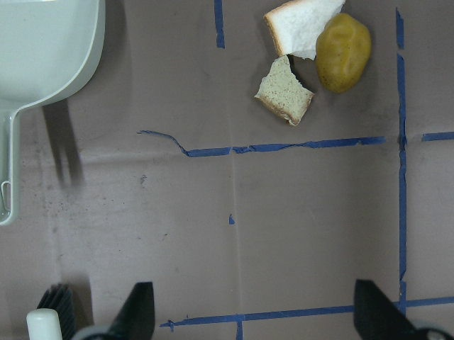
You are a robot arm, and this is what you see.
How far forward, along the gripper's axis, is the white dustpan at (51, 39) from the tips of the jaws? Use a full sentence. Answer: Depth-wise, along the approach, the white dustpan at (51, 39) lies in front of the fingers by 28.6 cm.
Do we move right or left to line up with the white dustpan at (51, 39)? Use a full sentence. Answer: To grasp the white dustpan at (51, 39), the jaws have to slide left.
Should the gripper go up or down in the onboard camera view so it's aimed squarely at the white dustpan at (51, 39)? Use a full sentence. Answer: Pointing the TCP at the white dustpan at (51, 39) means moving it in the image up.
